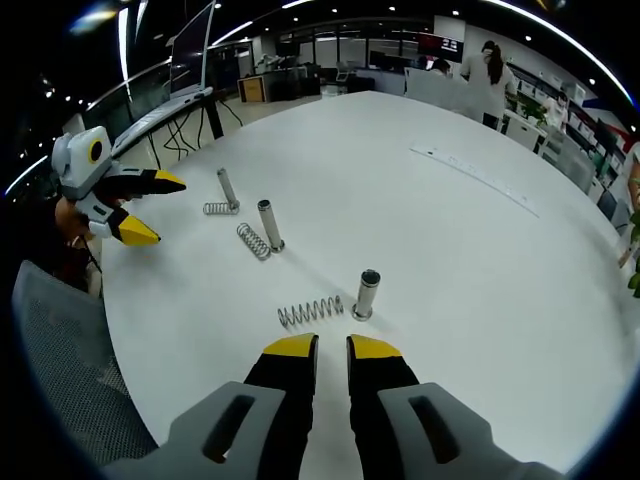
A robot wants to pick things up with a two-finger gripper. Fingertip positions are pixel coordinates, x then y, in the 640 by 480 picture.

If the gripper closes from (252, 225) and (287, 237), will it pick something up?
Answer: Yes

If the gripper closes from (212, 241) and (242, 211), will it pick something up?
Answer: No

